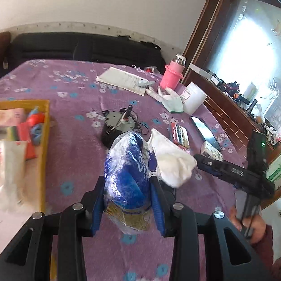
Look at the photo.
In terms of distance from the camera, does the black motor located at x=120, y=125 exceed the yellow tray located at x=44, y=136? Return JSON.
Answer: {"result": true}
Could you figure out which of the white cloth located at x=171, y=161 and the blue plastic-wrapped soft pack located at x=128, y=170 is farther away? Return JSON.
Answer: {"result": "white cloth"}
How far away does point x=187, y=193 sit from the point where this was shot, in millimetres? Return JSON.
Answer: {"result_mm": 253}
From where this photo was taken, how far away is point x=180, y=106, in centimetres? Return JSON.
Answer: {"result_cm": 46.3}
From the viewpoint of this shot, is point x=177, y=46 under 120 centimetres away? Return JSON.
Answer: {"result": false}
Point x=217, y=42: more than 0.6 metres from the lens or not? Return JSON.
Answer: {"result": true}
